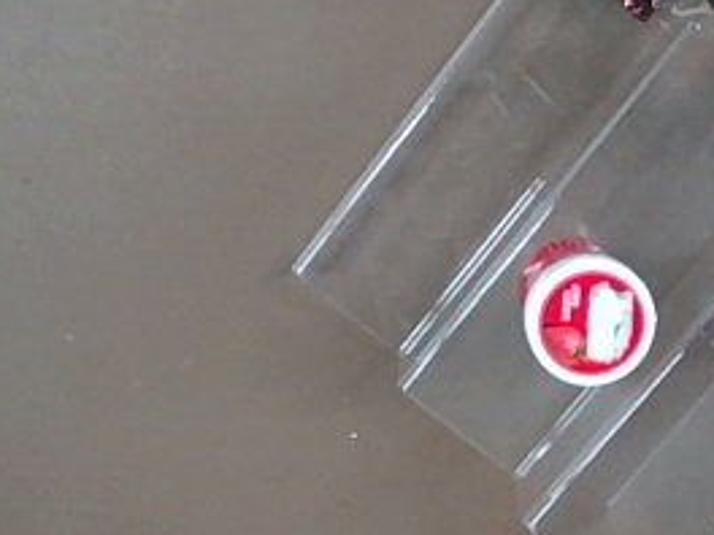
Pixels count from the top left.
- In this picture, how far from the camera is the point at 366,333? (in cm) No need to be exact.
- 60 cm
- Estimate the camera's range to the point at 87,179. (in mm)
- 596 mm
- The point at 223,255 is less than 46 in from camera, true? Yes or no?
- yes
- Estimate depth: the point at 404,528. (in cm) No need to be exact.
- 62 cm
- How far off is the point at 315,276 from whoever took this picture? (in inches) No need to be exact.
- 23 in
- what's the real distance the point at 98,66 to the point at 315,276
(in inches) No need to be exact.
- 6 in
